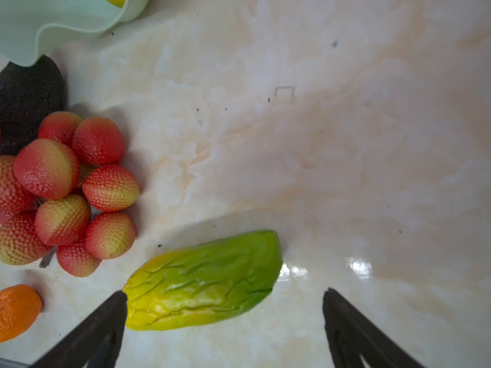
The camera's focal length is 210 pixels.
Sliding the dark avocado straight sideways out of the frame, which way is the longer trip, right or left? right
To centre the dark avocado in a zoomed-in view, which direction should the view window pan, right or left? left
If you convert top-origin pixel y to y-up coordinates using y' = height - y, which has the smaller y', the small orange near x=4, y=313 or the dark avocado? the small orange
